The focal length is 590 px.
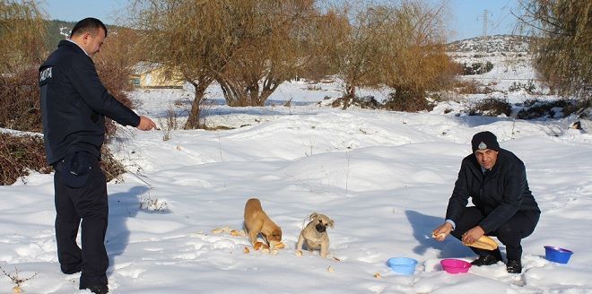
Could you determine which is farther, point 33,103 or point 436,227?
point 33,103

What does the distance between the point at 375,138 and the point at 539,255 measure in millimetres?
9267

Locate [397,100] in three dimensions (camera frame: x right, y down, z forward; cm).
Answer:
(466, -211, 2678)

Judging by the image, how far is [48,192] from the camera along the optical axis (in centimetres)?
716

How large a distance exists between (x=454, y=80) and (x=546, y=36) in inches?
641

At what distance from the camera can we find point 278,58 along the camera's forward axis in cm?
1730

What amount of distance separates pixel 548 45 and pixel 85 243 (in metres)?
15.6

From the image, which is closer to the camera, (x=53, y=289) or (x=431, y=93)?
(x=53, y=289)

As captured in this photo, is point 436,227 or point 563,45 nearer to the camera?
point 436,227

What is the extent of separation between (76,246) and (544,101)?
2347 cm

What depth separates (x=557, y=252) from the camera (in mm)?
4887

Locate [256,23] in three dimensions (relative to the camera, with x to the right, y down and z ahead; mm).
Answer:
(-1073, -3390, 16094)

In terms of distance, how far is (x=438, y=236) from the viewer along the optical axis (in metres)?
4.62

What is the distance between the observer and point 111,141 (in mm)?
10906

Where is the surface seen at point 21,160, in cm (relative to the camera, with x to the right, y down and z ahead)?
(-372, 19, 794)

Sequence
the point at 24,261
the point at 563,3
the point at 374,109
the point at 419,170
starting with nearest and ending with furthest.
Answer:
the point at 24,261 → the point at 419,170 → the point at 563,3 → the point at 374,109

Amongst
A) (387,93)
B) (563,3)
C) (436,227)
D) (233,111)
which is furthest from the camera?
(387,93)

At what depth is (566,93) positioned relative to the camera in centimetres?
1702

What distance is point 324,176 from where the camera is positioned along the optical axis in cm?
916

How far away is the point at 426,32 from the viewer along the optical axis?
26812 millimetres

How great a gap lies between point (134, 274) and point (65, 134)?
3.95 feet

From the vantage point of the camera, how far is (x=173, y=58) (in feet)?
51.5

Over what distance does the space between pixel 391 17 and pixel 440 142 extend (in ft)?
40.5
